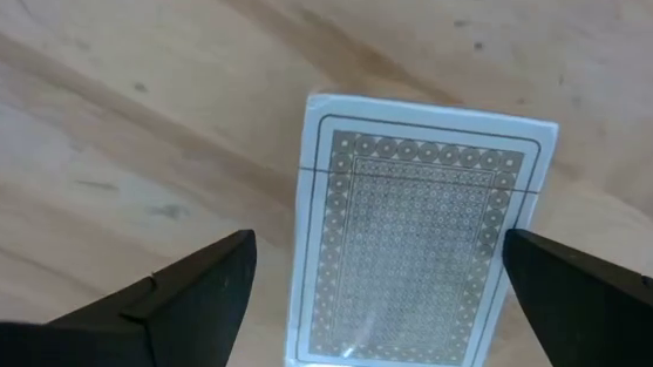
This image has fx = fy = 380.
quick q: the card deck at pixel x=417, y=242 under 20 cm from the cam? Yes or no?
yes
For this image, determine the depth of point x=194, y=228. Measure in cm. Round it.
13 cm
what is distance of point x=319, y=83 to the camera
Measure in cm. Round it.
11 cm
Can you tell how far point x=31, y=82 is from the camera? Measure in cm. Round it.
11 cm
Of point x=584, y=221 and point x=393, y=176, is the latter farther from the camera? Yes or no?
no
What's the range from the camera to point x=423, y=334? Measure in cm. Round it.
12 cm
